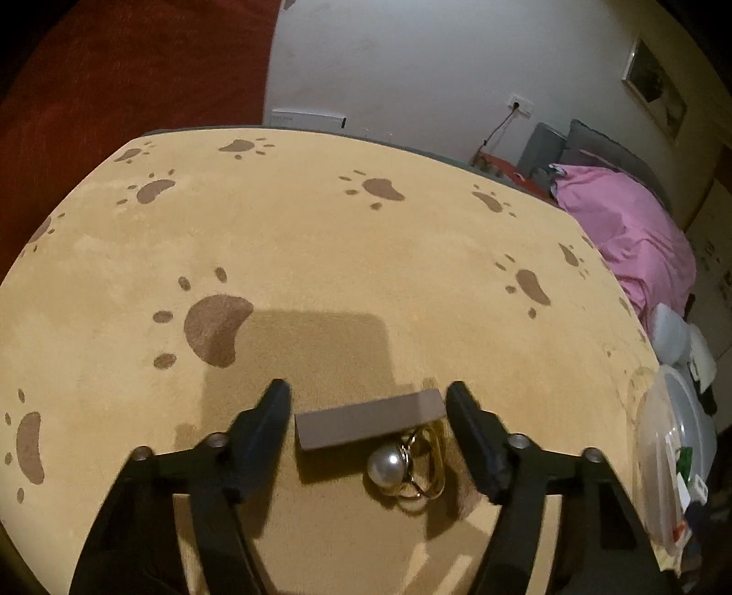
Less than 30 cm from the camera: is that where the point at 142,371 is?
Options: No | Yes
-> Yes
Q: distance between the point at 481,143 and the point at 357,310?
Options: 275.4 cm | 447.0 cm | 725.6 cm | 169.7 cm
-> 169.7 cm
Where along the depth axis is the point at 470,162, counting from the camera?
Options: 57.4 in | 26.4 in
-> 57.4 in
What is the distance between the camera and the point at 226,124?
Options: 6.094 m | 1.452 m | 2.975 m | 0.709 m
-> 0.709 m
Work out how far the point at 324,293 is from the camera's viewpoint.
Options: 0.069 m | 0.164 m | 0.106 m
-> 0.164 m
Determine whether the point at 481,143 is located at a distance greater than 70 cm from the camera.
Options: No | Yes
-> Yes
